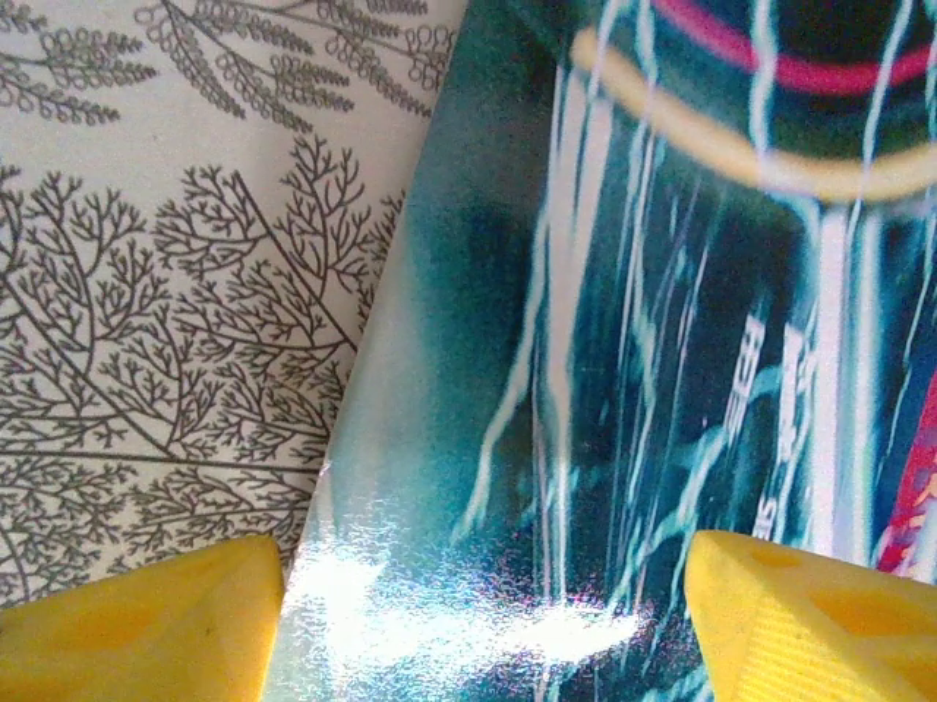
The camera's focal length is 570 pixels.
To reach the glossy blue rectangular paper poster, how far do I go left or right, up or down, forward or back?
right: 3.2 centimeters, up: 2.8 centimeters and forward: 3.1 centimeters
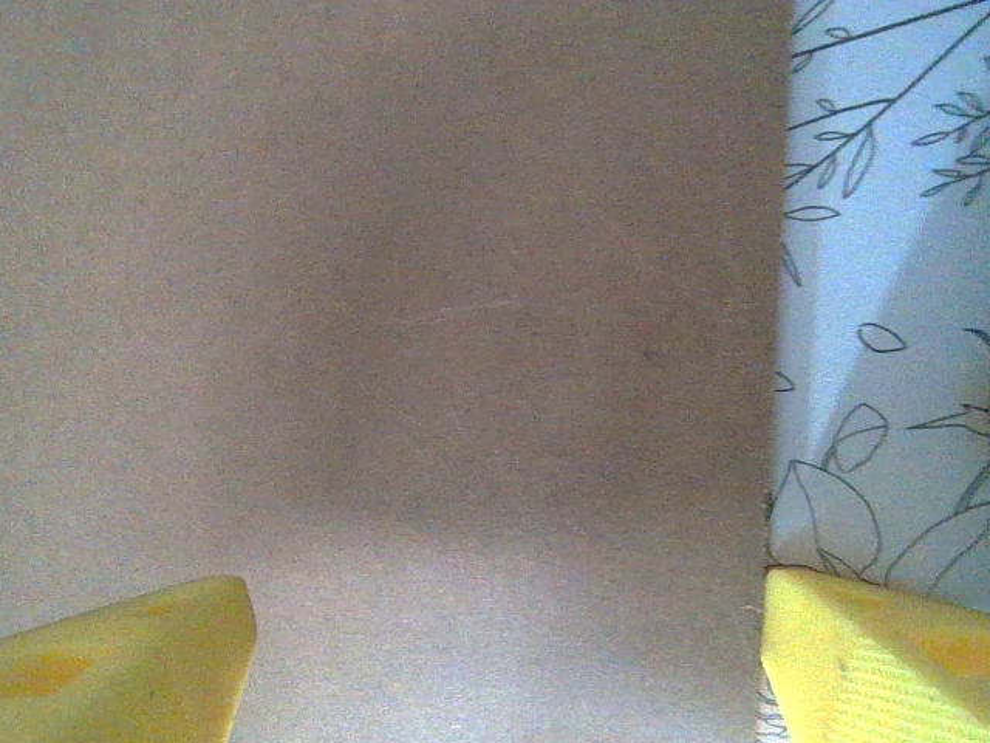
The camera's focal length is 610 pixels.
To reach the plain brown backing board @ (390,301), how far do I go left or right, up or down, forward or back?
left: 2.1 centimeters, up: 3.6 centimeters and forward: 3.7 centimeters
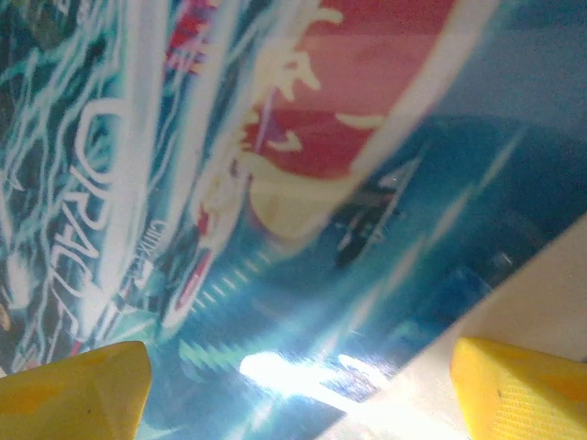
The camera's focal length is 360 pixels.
To reach the glossy blue rectangular paper poster, how far do I go left or right, up or down, forward or back?
left: 0.8 centimeters, up: 3.3 centimeters and forward: 3.3 centimeters
